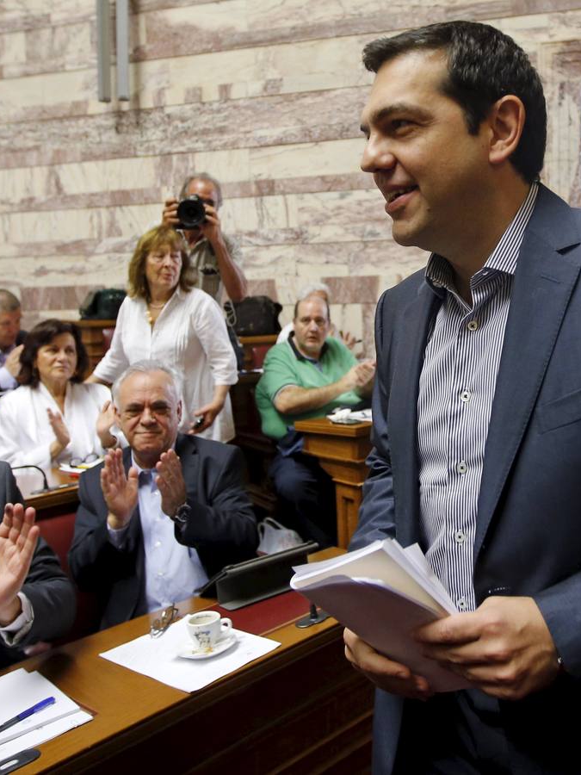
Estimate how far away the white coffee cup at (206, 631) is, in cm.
175.6
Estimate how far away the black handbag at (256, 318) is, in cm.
603.1
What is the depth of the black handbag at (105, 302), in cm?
598.4
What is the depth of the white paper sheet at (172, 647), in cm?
173.1
